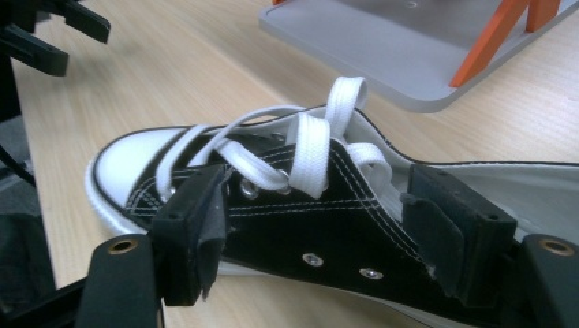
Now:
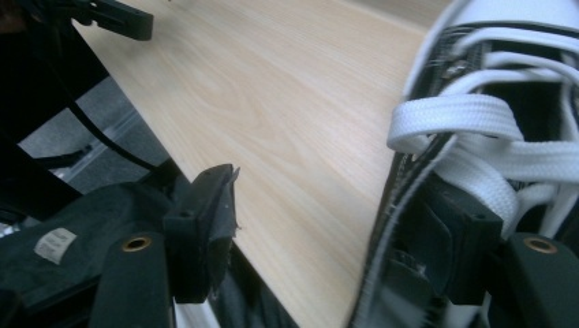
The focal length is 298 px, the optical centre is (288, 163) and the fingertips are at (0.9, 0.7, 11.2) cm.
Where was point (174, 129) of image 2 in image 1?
[56, 173]
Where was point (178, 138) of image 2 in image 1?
[55, 182]
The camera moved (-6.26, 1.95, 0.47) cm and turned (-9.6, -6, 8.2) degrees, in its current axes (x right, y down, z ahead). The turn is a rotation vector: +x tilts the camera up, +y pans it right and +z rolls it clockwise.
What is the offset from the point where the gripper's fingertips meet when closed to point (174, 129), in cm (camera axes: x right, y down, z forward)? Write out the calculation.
Match in image 1: (56, 173)
Lens distortion: small
Corrected for the turn = (56, 173) rotated by (9.6, 6, -8.2) degrees = (103, 153)
Parallax in x = 103 - 174 = -71 px
Pixels from centre = 103 - 288 = -185 px
Depth = (focal length * move right - pixels from centre * move ahead) / parallax = (298 * (-6.26) - (-185) * 0.47) / (-71) = (-1865.48 - (-86.95)) / (-71) = -1778.53 / (-71) = 25.0 cm
Right of the camera = (x - centre x) * depth / focal length = (174 - 288) * 25.0 / 298 = -9.6 cm
Down from the camera = (y - centre y) * depth / focal length = (129 - 163) * 25.0 / 298 = -2.9 cm
Offset = (right, down, depth) - fingertips = (-9.6, -2.9, 25.0) - (0.9, 0.7, 11.2) = (-10.5, -3.6, 13.8) cm
Is that point where the fingertips would close? no
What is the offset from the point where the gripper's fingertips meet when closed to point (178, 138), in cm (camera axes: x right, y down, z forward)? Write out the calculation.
Match in image 1: (55, 182)
Lens distortion: small
Corrected for the turn = (55, 182) rotated by (9.6, 6, -8.2) degrees = (104, 161)
Parallax in x = 104 - 178 = -74 px
Pixels from centre = 104 - 288 = -184 px
Depth = (focal length * move right - pixels from centre * move ahead) / parallax = (298 * (-6.26) - (-184) * 0.47) / (-74) = (-1865.48 - (-86.48)) / (-74) = -1779 / (-74) = 24.0 cm
Right of the camera = (x - centre x) * depth / focal length = (178 - 288) * 24.0 / 298 = -8.9 cm
Down from the camera = (y - centre y) * depth / focal length = (138 - 163) * 24.0 / 298 = -2.0 cm
Offset = (right, down, depth) - fingertips = (-8.9, -2.0, 24.0) - (0.9, 0.7, 11.2) = (-9.8, -2.7, 12.8) cm
Is that point where the fingertips would close? no
